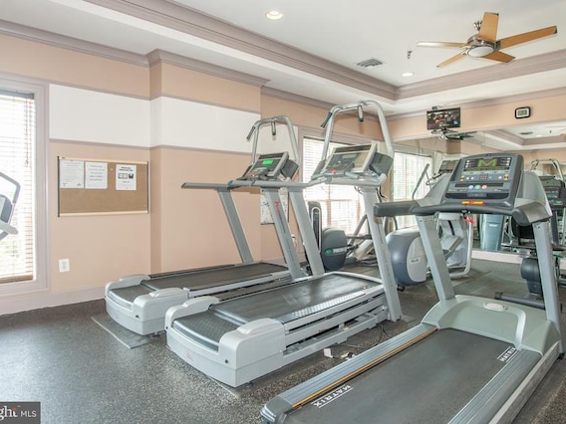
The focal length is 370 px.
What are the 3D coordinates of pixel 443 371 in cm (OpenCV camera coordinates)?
(87, 87, 200)

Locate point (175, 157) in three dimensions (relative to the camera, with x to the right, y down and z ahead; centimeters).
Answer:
(-122, -62, 426)

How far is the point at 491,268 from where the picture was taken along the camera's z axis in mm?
5550

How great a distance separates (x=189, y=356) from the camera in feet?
7.82

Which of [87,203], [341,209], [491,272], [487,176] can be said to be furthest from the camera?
[341,209]

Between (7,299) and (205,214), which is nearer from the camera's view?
(7,299)

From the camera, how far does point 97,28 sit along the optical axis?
3.54 m

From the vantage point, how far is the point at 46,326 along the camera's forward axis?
3.20 m

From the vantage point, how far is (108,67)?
4042 mm

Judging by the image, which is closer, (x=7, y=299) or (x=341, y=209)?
(x=7, y=299)

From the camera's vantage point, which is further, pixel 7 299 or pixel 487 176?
pixel 7 299

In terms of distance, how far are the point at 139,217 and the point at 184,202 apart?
533mm

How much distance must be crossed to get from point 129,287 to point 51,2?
2495mm

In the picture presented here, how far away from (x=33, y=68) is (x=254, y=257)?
10.3 ft

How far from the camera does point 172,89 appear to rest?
13.8 ft

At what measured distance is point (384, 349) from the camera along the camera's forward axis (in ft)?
7.35

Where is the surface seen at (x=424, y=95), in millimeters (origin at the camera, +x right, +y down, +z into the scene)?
(2296, -1893, 5956)

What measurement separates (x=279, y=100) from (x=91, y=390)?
14.9 ft

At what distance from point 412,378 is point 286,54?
401 centimetres

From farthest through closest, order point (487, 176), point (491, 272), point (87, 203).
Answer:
point (491, 272), point (87, 203), point (487, 176)

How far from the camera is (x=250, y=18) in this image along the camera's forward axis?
388cm

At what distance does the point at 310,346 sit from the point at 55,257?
2782 mm

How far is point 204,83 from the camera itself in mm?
4459
